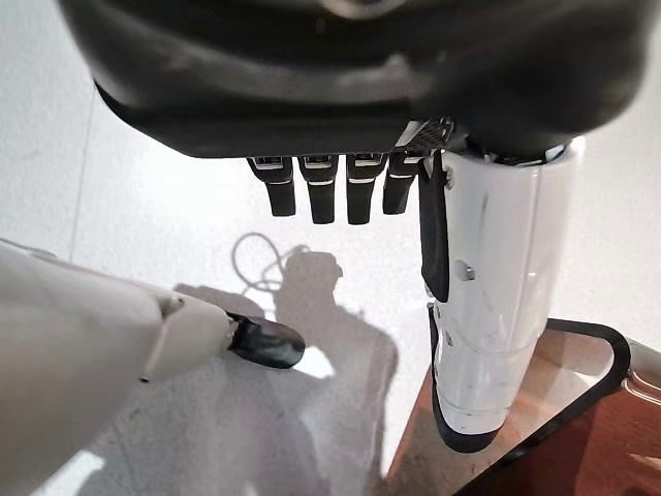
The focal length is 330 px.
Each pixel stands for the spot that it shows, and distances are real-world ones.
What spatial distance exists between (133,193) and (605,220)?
820 millimetres

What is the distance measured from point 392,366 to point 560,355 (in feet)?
0.980

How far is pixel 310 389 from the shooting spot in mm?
483

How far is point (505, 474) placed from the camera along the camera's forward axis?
0.274 m

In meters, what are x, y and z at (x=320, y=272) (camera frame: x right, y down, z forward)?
(-0.031, 0.044, 0.521)

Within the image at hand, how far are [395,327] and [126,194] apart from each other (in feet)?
1.470

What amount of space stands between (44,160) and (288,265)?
1.229 ft

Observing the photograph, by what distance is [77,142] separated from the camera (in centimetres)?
48.3

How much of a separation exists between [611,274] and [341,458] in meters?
0.579

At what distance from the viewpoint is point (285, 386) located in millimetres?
477

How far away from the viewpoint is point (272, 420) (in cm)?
46.4

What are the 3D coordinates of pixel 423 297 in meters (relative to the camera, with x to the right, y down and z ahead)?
(0.137, 0.087, 0.548)

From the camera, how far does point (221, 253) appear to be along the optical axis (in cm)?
49.3

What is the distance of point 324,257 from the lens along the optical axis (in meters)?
0.527

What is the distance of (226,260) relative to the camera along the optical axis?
1.617 ft

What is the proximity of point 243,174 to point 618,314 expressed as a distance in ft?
2.317

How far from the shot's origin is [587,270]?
609 millimetres

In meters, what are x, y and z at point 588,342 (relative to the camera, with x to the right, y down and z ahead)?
(0.171, 0.068, 0.229)
